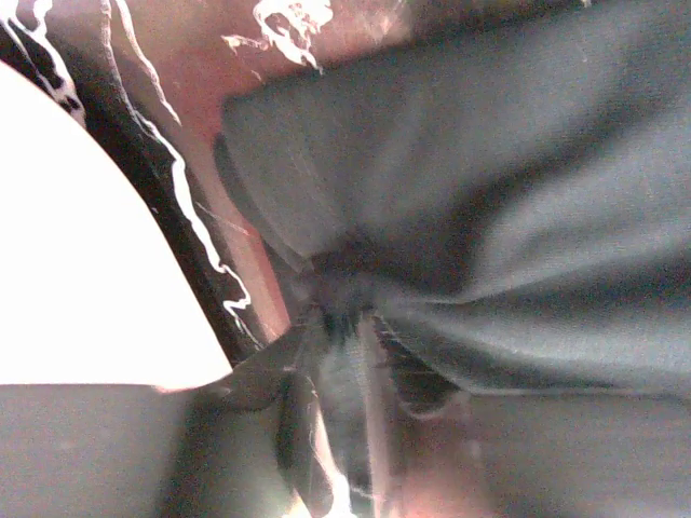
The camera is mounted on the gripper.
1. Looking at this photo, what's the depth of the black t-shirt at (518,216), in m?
about 0.113 metres
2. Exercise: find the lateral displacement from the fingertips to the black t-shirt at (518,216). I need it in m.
right by 0.048 metres
